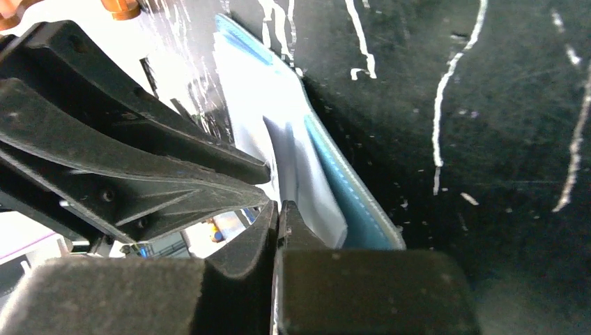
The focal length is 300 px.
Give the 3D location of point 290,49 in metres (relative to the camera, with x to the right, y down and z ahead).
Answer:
(-0.002, -0.049, 0.123)

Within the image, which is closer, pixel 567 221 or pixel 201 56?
pixel 567 221

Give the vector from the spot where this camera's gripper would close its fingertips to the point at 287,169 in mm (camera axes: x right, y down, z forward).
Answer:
(4, -18, 2)

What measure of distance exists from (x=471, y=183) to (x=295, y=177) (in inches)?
3.35

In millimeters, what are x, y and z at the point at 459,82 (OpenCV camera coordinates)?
(37, -20, 67)

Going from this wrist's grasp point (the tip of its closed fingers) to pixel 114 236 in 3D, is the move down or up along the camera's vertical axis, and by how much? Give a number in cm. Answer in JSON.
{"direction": "down", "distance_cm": 1.8}

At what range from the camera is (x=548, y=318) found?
0.073 metres

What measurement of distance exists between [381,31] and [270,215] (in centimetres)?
7.4

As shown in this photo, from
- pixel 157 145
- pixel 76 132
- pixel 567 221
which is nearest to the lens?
pixel 567 221

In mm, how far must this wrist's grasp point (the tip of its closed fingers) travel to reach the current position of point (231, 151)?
43

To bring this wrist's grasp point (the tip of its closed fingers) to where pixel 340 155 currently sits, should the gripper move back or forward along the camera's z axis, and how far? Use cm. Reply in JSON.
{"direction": "back", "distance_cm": 3.9}

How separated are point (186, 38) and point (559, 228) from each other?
27.9cm

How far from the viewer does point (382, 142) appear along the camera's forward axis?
99 mm

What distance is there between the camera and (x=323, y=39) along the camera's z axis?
102 mm

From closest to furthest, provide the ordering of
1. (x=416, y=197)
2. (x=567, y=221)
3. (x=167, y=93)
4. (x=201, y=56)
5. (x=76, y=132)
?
(x=567, y=221)
(x=416, y=197)
(x=76, y=132)
(x=201, y=56)
(x=167, y=93)

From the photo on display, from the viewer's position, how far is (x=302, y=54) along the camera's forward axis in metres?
0.116

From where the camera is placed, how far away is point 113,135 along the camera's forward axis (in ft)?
0.497

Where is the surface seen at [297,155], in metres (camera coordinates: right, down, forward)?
(0.001, -0.007, 0.139)

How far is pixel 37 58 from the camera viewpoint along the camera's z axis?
125mm

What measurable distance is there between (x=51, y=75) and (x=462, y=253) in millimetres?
174

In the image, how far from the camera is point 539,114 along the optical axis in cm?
5.6

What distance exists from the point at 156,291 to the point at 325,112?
100 millimetres

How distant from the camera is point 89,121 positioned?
0.479ft

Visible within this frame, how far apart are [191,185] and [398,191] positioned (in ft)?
0.336

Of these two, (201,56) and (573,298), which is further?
(201,56)

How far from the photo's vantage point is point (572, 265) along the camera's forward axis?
63 mm
